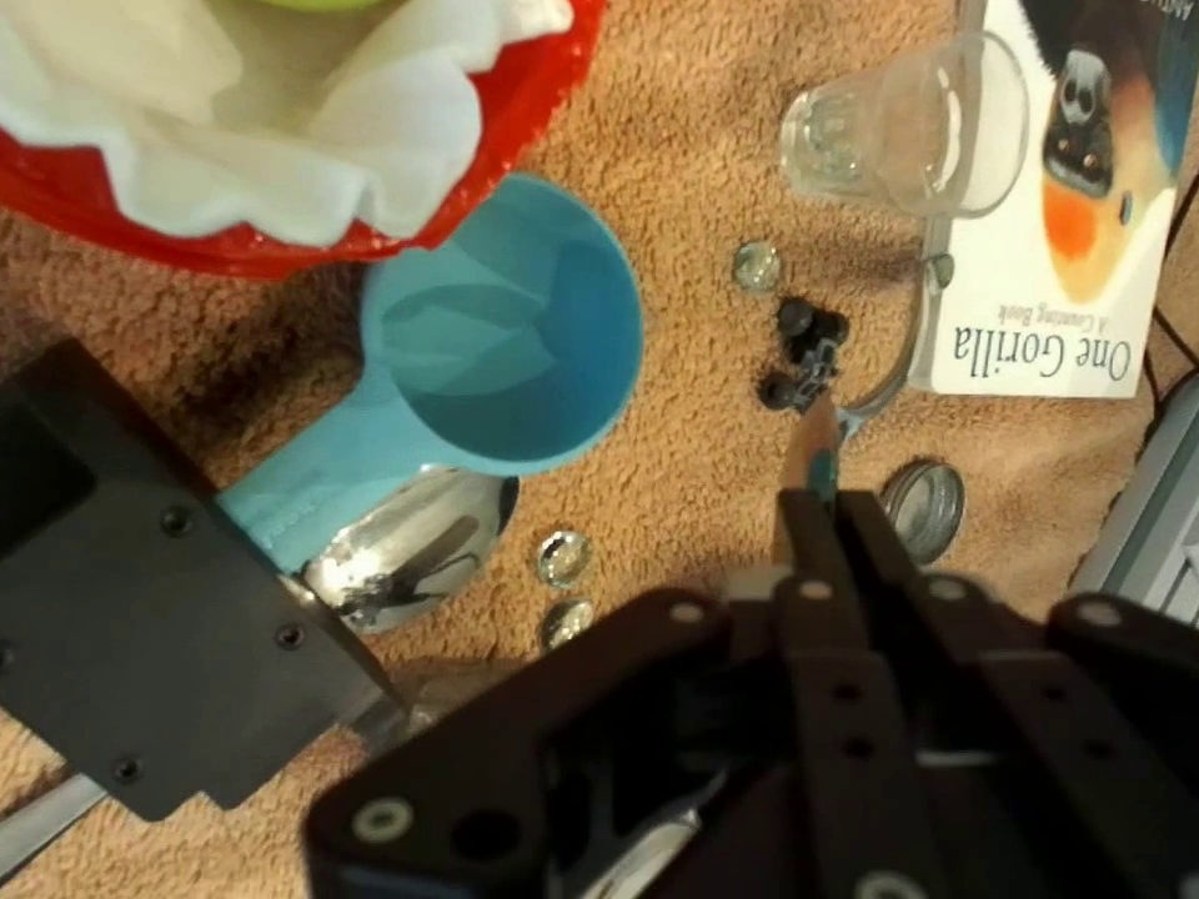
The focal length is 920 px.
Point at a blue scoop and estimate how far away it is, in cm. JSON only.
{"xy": [502, 320], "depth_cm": 24.3}
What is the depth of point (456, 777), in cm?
9.0
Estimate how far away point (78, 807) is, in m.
0.21
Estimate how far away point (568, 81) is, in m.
0.19
